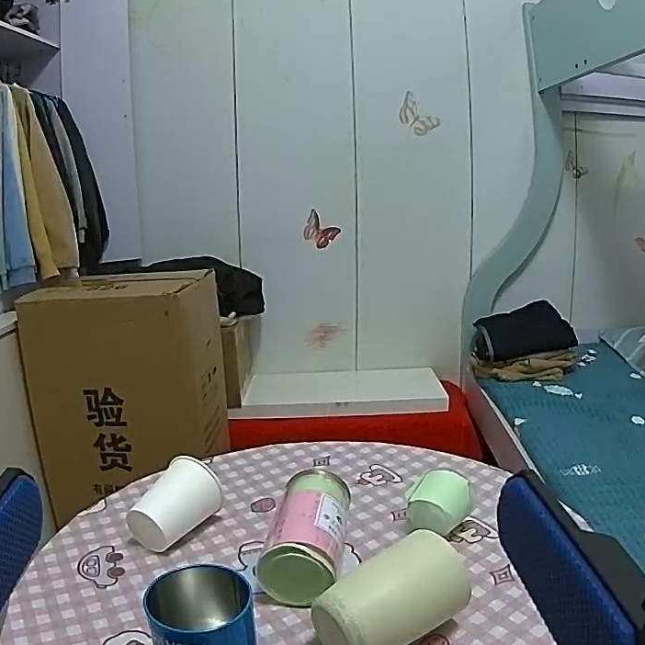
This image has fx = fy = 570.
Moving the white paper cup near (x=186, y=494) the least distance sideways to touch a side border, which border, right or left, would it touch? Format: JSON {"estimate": "left"}
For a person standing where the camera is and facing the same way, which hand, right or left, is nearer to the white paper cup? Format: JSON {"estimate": "left"}
